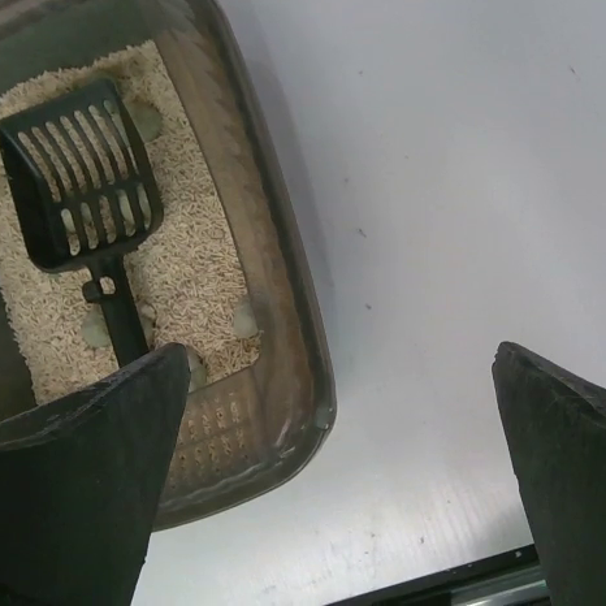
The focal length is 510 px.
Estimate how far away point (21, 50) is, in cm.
34.5
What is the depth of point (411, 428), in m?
0.350
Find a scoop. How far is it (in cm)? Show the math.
Position in the image: (83, 191)
Edge pixels: (26, 249), (163, 206)
Span in pixels = √((163 - 26)² + (249 - 206)²) = 144 px
True span ≈ 9.8 cm
Depth = focal length × true span / span in pixels = 510 × 9.8 / 144 = 34.7 cm
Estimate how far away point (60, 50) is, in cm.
36.1
